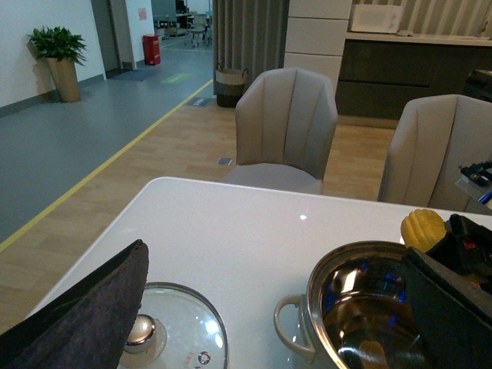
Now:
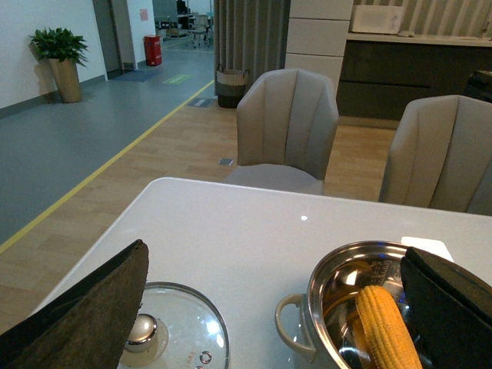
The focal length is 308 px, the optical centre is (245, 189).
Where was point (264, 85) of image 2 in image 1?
[263, 84]
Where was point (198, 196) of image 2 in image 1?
[197, 196]
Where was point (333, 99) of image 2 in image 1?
[332, 98]
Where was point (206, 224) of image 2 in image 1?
[205, 224]
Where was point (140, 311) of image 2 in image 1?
[139, 312]
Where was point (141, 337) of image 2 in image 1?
[139, 338]
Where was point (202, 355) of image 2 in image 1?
[201, 356]
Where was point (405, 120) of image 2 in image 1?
[404, 119]
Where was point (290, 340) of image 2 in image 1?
[290, 341]
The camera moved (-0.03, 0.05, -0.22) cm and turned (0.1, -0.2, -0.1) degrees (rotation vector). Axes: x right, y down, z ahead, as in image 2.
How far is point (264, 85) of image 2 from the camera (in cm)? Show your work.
Match in image 1: (263, 84)
Lens distortion: small
Without the rotation = (263, 84) rotated by (-0.1, 0.2, 0.1) degrees = (264, 85)
Parallax in x = 264 - 264 = 0 px, too small to triangulate
Depth by eye ≈ 132.2 cm
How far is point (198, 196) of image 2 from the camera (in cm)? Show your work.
Match in image 1: (197, 196)
Lens distortion: small
Without the rotation = (197, 196) rotated by (-0.1, 0.2, 0.1) degrees = (198, 196)
Parallax in x = 198 - 198 = 0 px, too small to triangulate
Depth by eye ≈ 79.9 cm
